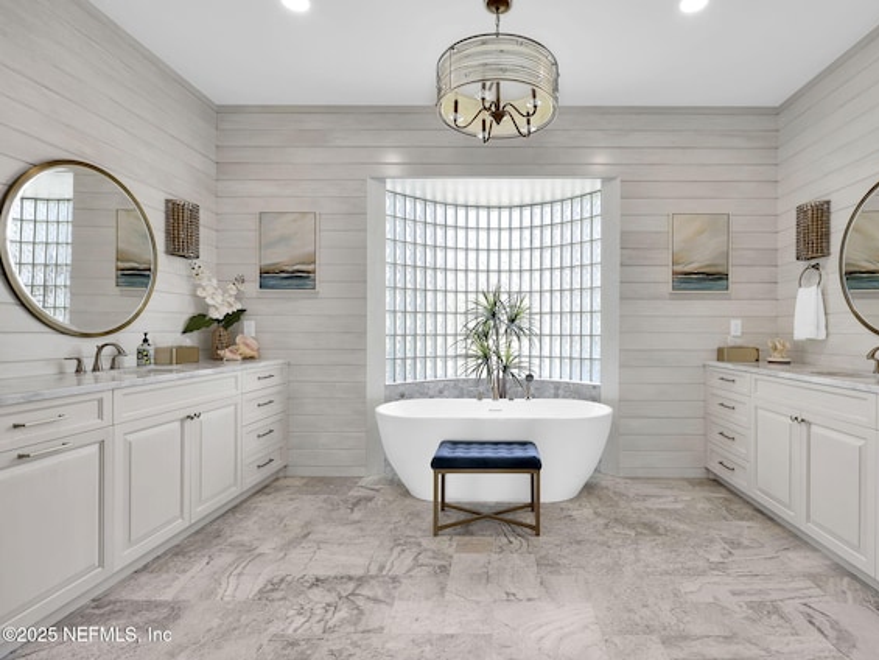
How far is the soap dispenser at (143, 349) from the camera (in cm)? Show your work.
Opposite edges: (145, 332), (145, 366)
Real span ≈ 20.9 cm
Apparent span = 366 - 332 = 34 px
Focal length ≈ 480 px
Distance = focal length * real span / apparent span = 480 * 20.9 / 34 = 295.1 cm
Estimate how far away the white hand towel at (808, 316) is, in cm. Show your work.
Opposite edges: (810, 285), (810, 339)
Real span ≈ 36.7 cm
Apparent span = 339 - 285 = 54 px
Distance = focal length * real span / apparent span = 480 * 36.7 / 54 = 326.2 cm
